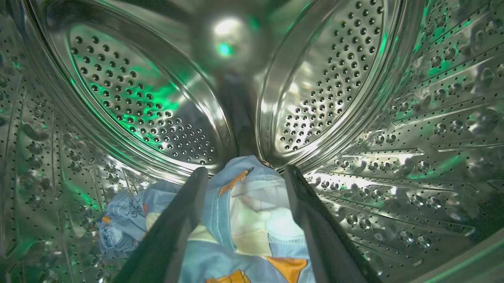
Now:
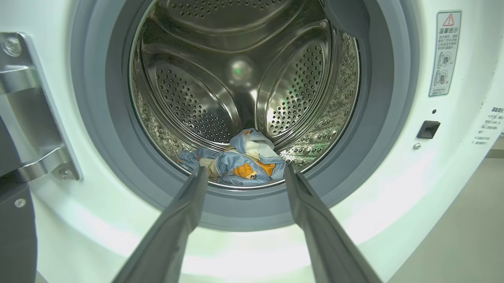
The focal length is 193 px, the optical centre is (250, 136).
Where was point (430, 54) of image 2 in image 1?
out of view
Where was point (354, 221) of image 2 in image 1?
out of view
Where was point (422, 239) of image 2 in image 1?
out of view
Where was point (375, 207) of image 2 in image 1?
out of view
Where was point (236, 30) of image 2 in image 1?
out of view
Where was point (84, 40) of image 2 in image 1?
out of view
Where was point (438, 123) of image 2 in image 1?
out of view
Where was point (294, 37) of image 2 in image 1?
out of view
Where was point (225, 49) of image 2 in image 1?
out of view
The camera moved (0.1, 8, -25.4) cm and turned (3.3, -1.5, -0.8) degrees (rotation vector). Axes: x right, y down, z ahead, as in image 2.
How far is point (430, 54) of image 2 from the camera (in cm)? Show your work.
Match in image 1: out of view, so can't triangulate
Estimated depth ≈ 16.4 cm
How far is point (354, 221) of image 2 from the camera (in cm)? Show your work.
Match in image 1: out of view, so can't triangulate
Estimated depth ≈ 26.6 cm
